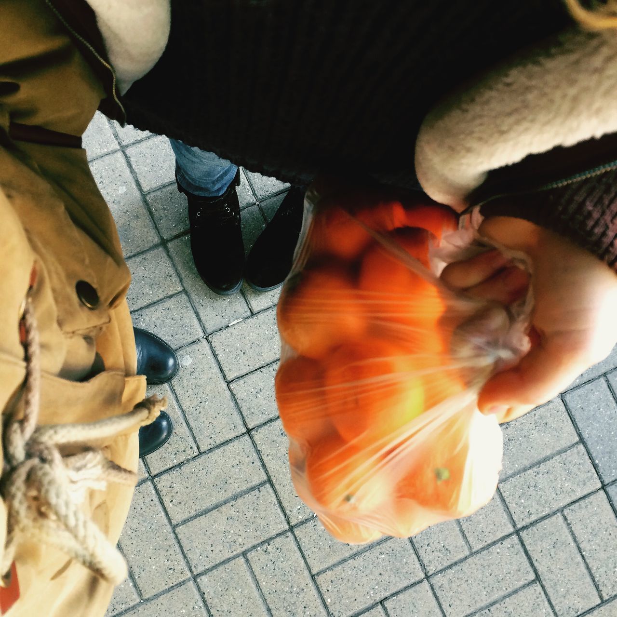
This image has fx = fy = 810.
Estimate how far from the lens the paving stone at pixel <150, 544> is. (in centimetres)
152.3 cm, roughly.

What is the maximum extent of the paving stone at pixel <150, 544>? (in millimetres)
It's 200 mm long.

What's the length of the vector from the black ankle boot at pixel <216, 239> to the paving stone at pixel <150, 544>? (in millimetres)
Estimated: 592 mm.

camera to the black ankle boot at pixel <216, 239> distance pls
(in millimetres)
Estimated at 1564 mm.

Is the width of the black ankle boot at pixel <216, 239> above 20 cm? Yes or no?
no

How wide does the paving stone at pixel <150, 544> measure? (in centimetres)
Just about 10.0 cm.

